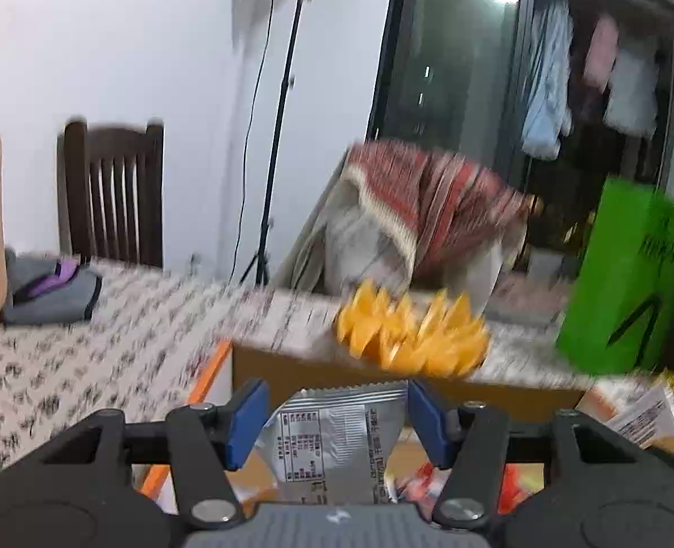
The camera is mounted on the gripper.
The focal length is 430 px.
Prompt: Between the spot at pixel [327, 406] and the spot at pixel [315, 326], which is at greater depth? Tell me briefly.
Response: The spot at pixel [315, 326].

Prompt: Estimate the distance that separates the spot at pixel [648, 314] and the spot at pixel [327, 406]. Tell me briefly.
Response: Straight line: 577 mm.

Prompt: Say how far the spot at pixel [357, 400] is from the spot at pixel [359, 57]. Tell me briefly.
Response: I'd say 1826 mm.

